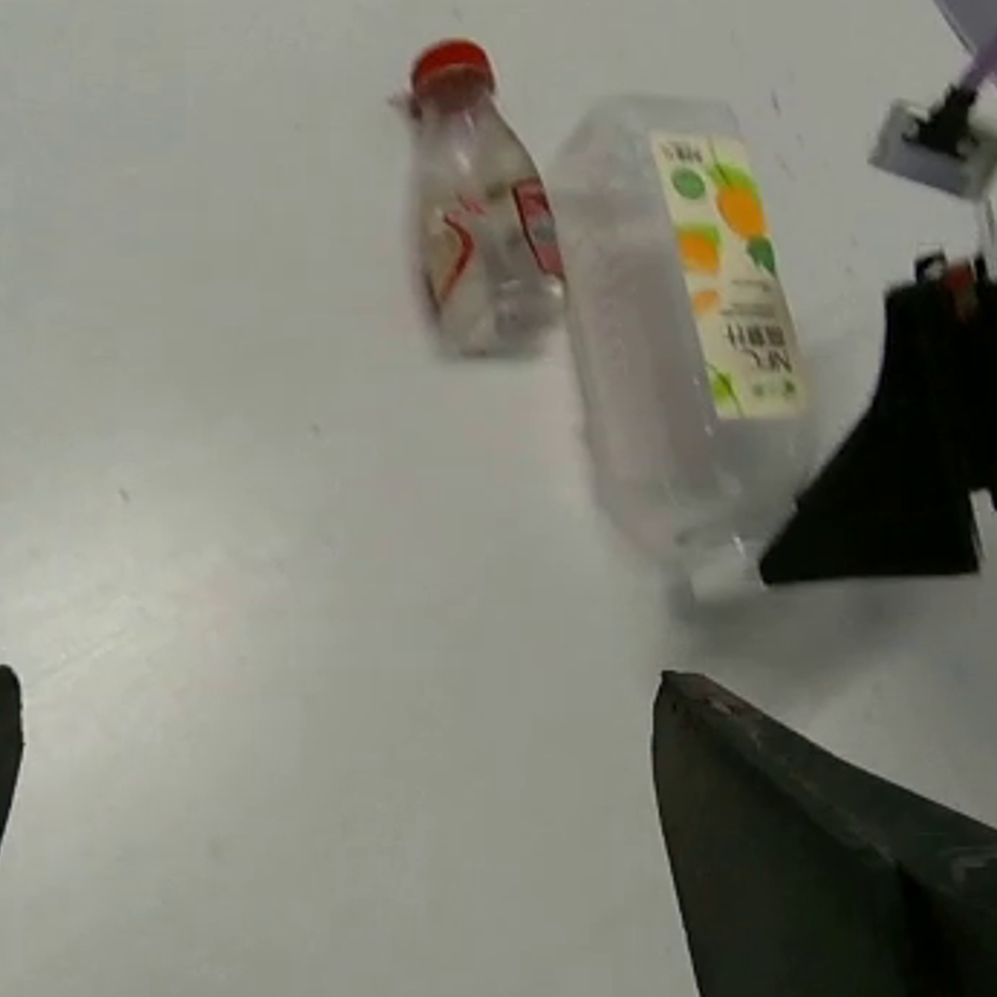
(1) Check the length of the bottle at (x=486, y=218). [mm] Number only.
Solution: 149
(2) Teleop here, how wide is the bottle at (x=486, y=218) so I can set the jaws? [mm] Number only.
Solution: 59
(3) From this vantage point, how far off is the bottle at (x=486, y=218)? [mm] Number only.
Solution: 507
